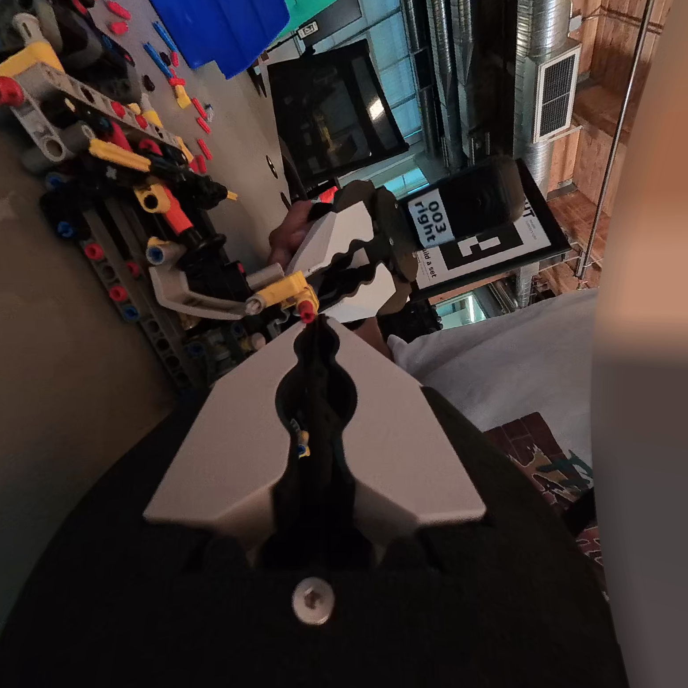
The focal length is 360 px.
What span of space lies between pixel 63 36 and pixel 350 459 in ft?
0.585

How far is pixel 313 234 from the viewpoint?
19.9 cm

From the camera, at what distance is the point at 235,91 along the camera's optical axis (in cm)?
48.8

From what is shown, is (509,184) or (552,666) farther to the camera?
(509,184)

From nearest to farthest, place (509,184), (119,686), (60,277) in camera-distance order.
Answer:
(119,686) < (60,277) < (509,184)

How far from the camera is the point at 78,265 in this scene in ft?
0.409

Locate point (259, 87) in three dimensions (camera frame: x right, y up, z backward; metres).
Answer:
(-0.172, 0.511, -0.716)

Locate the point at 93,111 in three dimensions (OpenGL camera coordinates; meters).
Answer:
(-0.089, 0.082, -0.122)

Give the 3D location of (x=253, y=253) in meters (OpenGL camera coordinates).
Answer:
(-0.083, 0.081, -0.318)

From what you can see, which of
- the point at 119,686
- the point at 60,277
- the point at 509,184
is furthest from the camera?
the point at 509,184

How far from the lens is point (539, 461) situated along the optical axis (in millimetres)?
332

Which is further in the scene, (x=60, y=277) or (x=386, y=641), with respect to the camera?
(x=60, y=277)

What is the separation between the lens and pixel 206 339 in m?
0.150

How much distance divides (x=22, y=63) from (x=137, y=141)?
0.043 meters

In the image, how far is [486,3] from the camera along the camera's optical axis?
176.38 inches

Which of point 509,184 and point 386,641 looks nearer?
point 386,641

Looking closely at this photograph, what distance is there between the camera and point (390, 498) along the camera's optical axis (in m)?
0.067

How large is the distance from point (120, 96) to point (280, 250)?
0.123m

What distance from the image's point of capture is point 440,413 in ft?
0.291

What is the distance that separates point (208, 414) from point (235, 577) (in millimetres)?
42

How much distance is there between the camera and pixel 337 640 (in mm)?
45

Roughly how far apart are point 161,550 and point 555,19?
14.228ft

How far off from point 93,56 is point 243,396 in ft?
0.519
